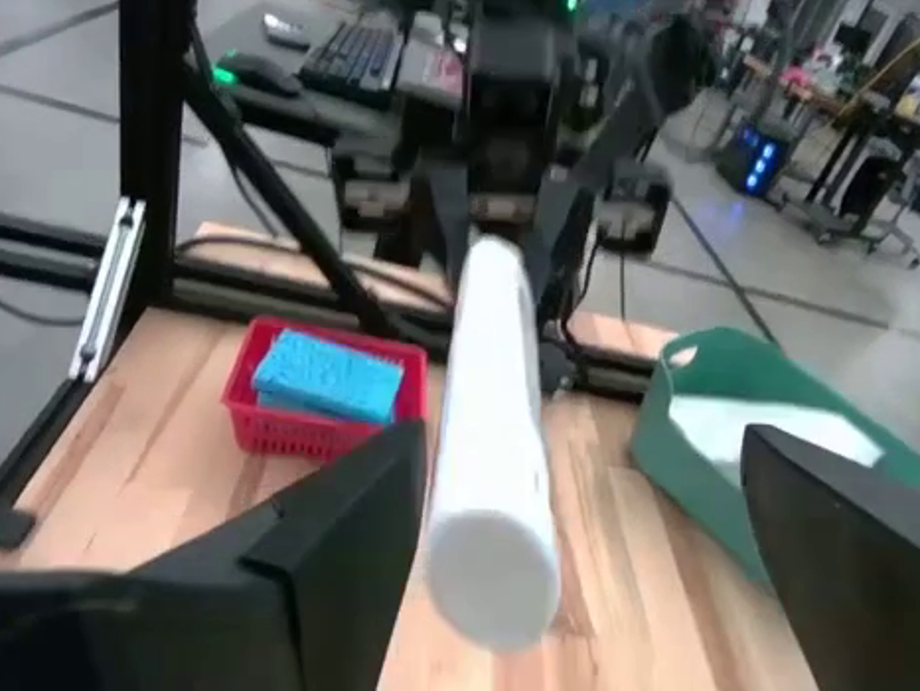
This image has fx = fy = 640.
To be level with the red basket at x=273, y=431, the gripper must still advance 340 mm.
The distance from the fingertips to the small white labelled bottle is 29 mm.
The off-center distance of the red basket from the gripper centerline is 205 mm left.
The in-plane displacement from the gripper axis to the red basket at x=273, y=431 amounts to 205 mm left and 183 mm down.
